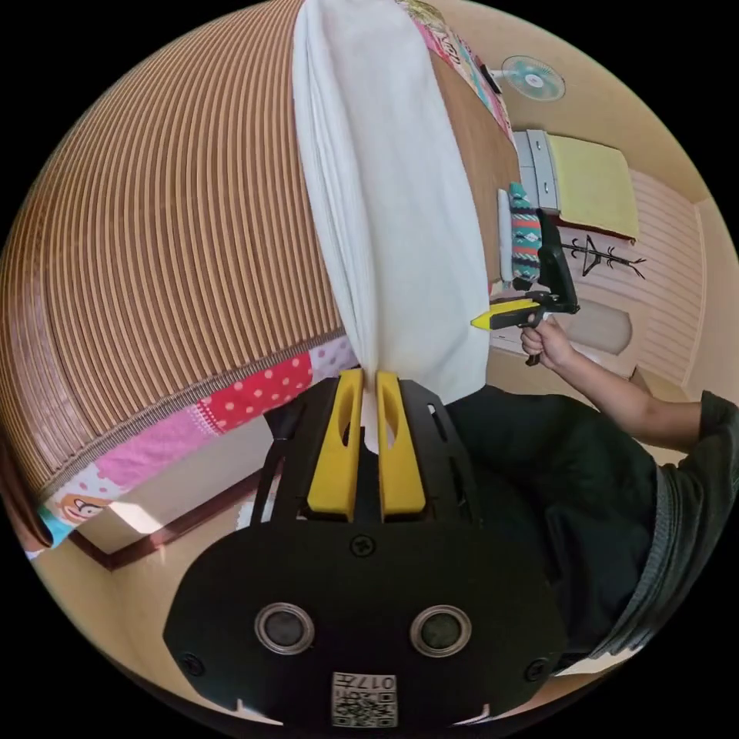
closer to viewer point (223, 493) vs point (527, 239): point (527, 239)
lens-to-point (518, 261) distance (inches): 24.1
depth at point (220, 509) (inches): 27.9
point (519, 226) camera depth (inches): 20.7
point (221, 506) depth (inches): 28.3
